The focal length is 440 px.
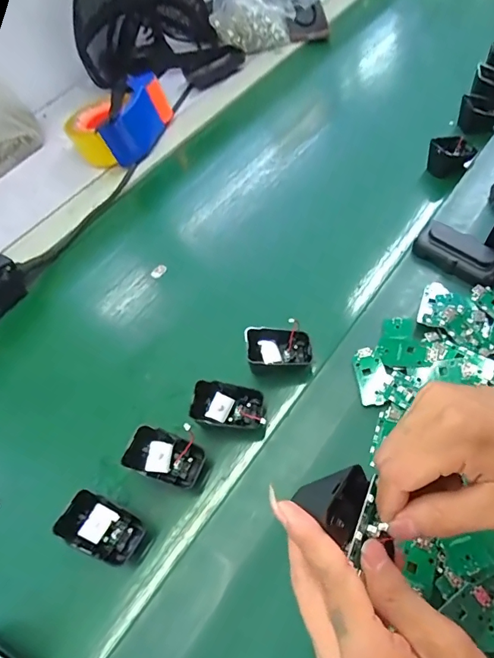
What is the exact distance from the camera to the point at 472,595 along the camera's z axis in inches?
12.18

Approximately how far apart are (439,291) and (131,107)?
515mm

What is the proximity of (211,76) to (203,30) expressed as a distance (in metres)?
0.130

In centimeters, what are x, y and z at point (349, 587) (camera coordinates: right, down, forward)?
(4.7, 11.9, 18.4)

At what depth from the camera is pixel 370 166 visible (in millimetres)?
1128

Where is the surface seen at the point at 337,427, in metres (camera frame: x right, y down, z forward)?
(0.093, 0.100, 0.418)

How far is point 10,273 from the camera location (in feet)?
1.915

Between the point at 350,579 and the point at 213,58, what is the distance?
3.113 feet

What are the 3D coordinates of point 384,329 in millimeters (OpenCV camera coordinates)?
(153, 4, 461)

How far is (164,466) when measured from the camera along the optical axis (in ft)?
1.376

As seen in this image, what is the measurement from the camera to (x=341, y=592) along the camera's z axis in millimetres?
184

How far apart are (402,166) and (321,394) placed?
88.8cm

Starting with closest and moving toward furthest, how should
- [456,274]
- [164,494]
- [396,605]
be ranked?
[396,605], [164,494], [456,274]

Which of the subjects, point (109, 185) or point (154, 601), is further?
point (109, 185)

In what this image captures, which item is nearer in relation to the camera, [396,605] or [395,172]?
[396,605]

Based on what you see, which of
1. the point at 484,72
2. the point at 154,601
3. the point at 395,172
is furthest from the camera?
the point at 395,172

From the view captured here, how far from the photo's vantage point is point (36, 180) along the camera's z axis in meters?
0.745

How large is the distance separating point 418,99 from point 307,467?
3.149 feet

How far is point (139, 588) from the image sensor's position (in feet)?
1.247

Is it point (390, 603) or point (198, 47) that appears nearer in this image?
point (390, 603)

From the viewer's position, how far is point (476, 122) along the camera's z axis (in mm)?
636

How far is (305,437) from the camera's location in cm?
41.9

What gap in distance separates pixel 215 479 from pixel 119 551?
0.100 m
